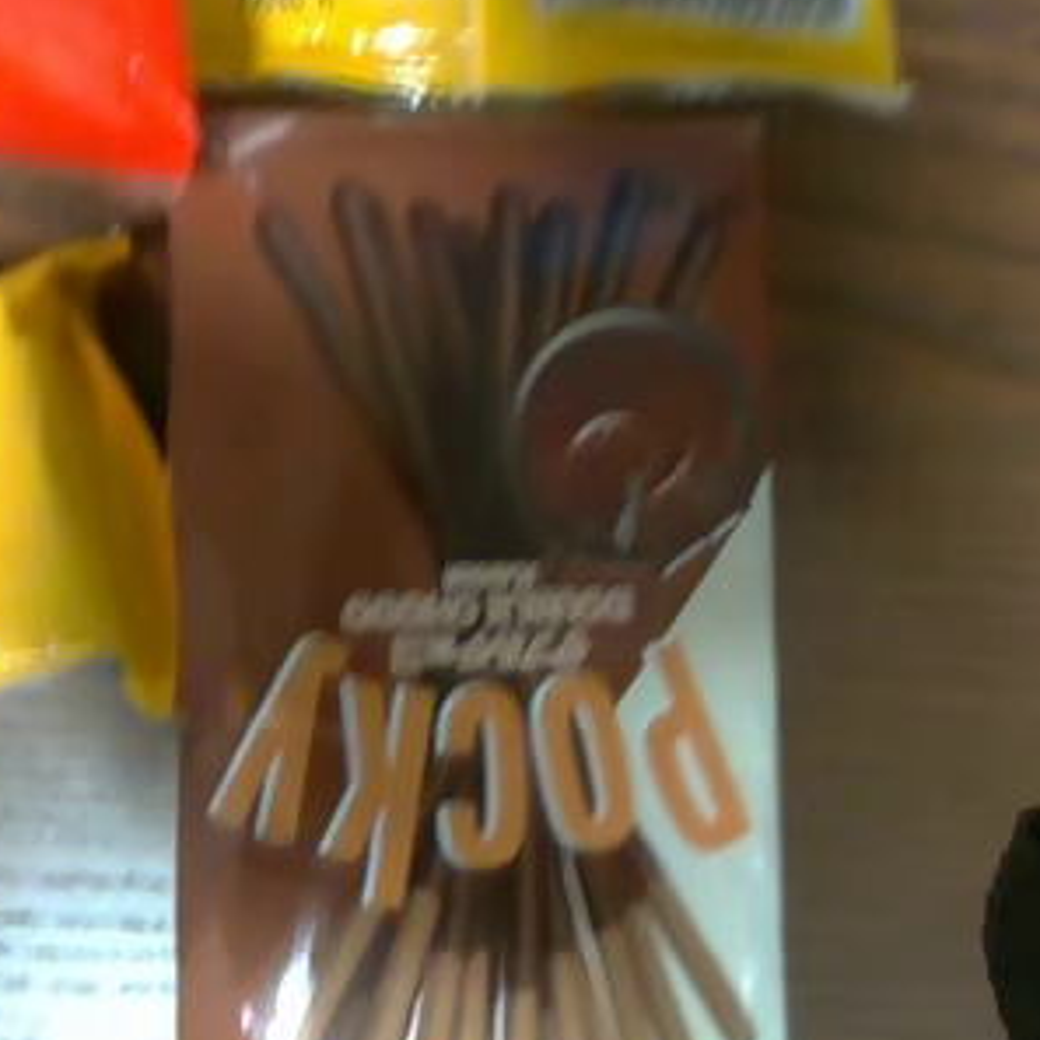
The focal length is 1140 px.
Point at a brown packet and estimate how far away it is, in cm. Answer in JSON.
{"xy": [477, 758], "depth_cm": 13.5}
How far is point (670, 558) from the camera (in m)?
0.138
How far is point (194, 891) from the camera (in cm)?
13.1
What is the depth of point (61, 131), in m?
0.130
